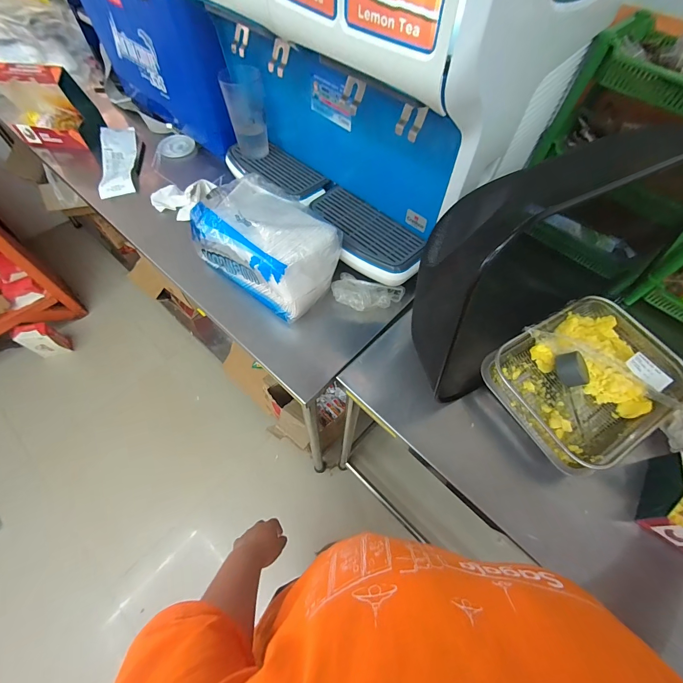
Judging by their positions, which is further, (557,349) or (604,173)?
(604,173)

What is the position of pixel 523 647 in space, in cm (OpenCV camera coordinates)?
(11.1, 18.7, 20.5)

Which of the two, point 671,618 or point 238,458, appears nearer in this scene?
point 671,618

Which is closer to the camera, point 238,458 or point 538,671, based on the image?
point 538,671

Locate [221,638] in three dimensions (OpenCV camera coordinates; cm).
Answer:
(-10.5, 26.0, 29.4)

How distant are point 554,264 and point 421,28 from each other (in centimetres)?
60.3

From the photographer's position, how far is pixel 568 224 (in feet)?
2.229

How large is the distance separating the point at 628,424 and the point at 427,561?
46.8cm

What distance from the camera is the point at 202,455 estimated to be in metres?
1.418

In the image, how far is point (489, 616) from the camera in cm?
22.3

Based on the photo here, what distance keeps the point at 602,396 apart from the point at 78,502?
67.64 inches

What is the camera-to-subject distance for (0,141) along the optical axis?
154.5cm

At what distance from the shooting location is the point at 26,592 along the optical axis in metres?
1.171

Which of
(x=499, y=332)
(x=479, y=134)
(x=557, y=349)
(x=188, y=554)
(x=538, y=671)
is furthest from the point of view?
(x=188, y=554)

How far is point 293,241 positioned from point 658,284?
0.680 m

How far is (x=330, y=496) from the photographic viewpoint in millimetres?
1298

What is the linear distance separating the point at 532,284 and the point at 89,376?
1.728 m

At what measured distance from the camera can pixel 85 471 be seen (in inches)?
52.97

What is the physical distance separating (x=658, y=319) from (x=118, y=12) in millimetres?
1322

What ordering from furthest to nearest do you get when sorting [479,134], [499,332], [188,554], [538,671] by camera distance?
[188,554], [499,332], [479,134], [538,671]

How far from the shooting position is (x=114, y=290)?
1666 millimetres

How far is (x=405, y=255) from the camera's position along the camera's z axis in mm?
604

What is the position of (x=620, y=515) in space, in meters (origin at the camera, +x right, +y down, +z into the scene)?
(0.410, 0.256, 0.493)
